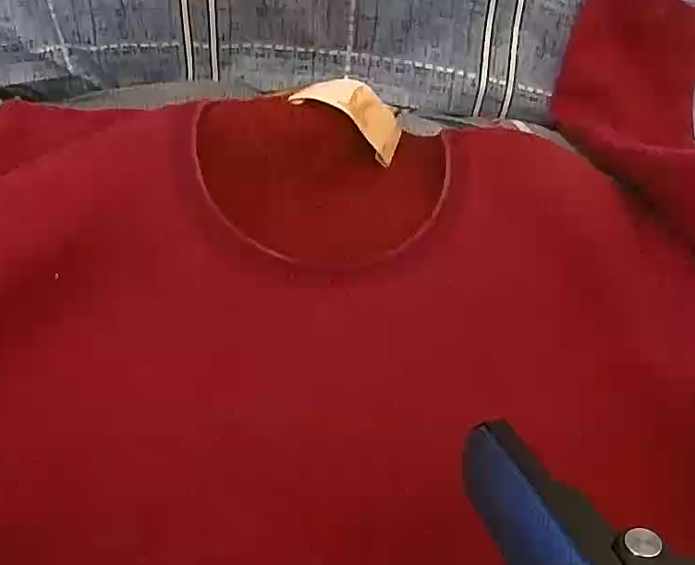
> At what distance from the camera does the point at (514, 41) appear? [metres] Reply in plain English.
Estimated at 0.266m.
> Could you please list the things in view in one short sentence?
A garment with a tag at its neckline, a patterned fabric behind it, and part of a gripper are in view.
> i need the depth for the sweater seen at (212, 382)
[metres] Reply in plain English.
It's about 0.146m away.
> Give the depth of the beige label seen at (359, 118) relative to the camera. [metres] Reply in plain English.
The camera is 0.208m from the beige label seen at (359, 118).
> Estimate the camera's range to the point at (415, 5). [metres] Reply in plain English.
About 0.258m.
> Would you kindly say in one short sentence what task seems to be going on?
The gripper seems to be handling or about to handle a piece of clothing that is laid out flat, perhaps to fold it.
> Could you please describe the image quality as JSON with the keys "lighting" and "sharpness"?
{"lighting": "adequate, with darker areas toward the edges", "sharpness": "somewhat soft, with fine detail smoothed away"}
